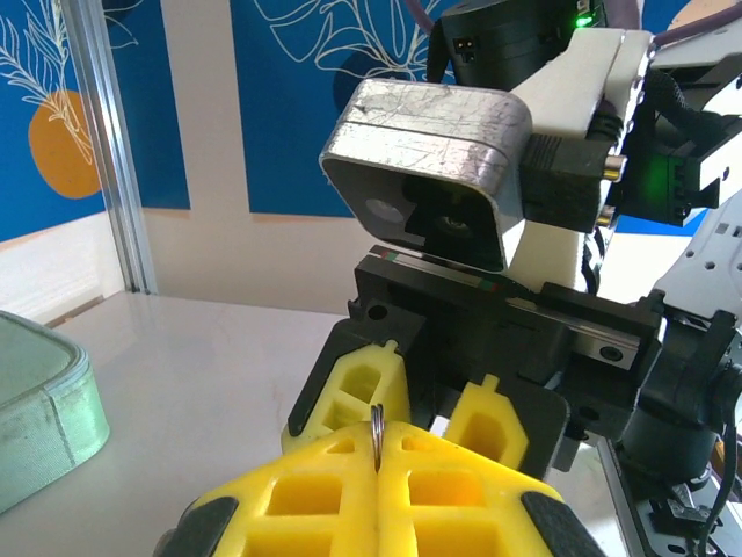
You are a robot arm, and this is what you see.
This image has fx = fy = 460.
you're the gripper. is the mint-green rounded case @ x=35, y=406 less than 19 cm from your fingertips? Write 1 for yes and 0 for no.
0
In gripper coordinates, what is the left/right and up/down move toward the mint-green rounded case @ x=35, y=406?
left by 26.9 cm and down by 17.4 cm
